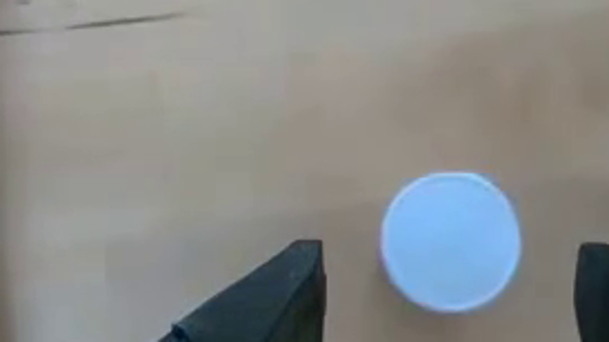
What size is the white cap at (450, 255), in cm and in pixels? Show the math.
Real size ≈ 2.5 cm
Endpoints: (450, 174), (450, 312)
Size in the image = 312 - 174 = 138 px
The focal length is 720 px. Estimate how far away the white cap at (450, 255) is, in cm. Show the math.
Depth = focal length * real size / size in the image = 720 * 2.5 / 138 = 13.0 cm
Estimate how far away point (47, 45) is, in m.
0.197
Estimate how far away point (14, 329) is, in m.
0.185
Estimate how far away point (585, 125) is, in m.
0.202
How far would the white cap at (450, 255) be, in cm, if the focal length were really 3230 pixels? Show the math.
Depth = focal length * real size / size in the image = 3230 * 2.5 / 138 = 58.5 cm
